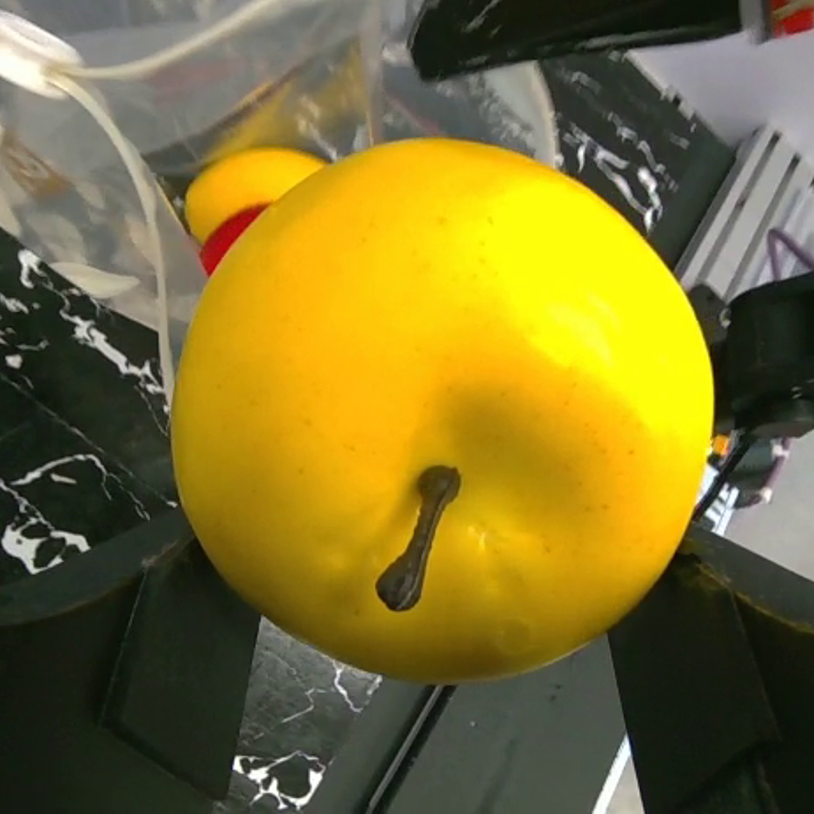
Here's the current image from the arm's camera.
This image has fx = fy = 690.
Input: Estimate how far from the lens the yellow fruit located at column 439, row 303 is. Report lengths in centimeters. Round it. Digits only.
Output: 8
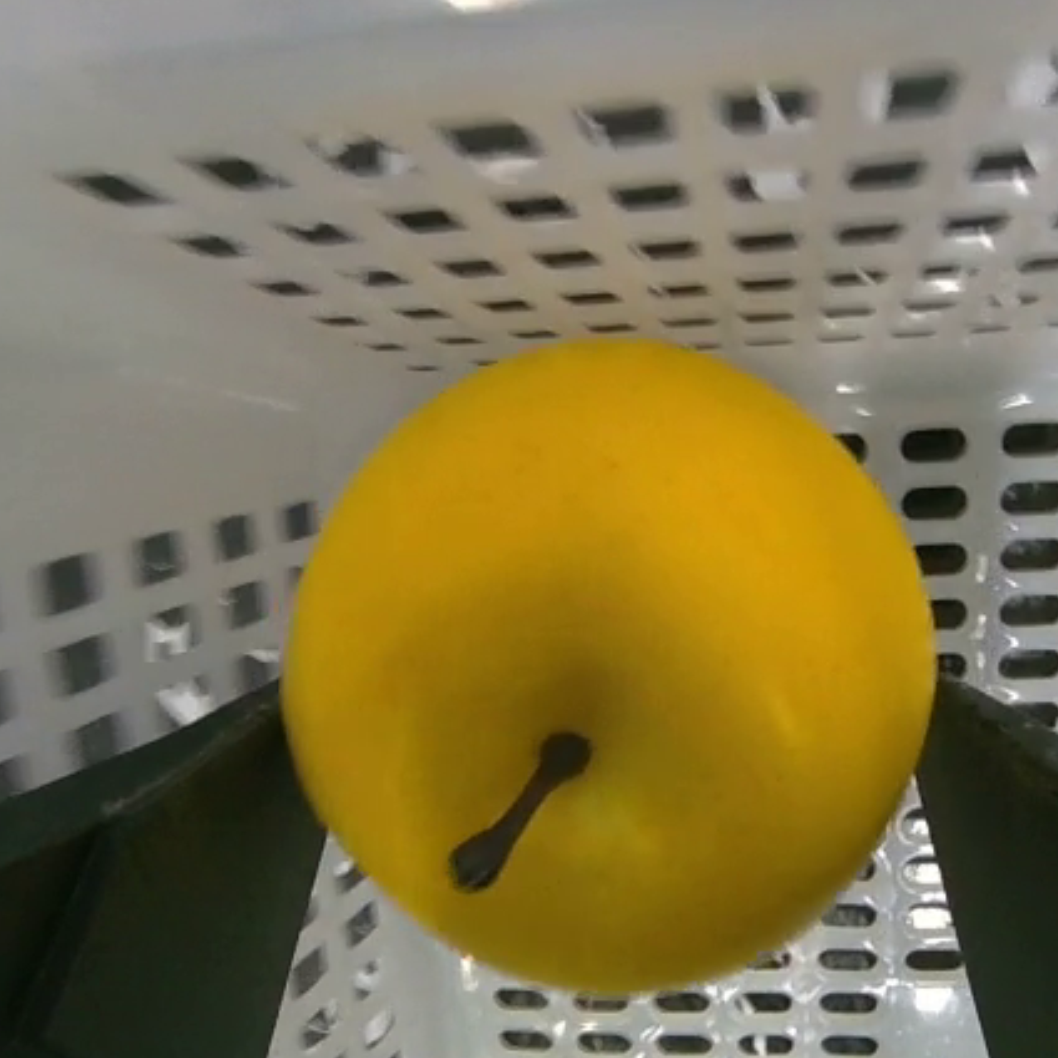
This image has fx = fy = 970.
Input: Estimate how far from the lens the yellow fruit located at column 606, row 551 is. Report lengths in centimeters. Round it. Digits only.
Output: 10
